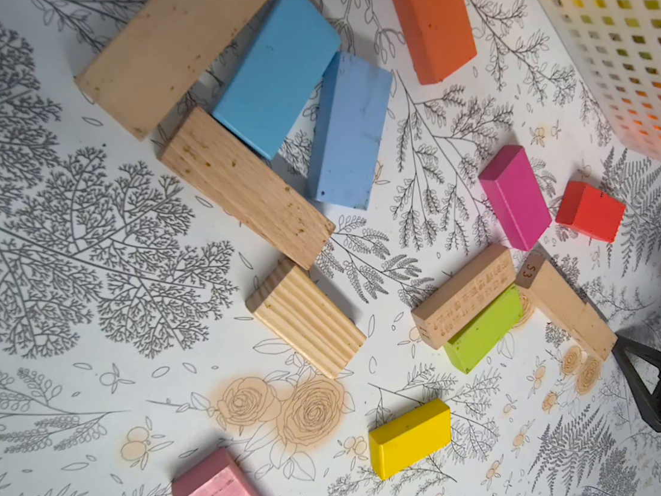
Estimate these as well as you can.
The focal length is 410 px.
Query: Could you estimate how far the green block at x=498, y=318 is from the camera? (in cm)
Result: Roughly 27.2cm
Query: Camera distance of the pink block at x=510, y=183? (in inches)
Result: Roughly 9.6in
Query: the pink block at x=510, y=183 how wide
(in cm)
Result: Roughly 3.3cm
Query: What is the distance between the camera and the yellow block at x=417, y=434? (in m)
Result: Roughly 0.263m
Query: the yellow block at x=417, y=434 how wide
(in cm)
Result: Roughly 3.1cm
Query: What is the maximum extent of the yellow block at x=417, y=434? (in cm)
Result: Roughly 6.0cm
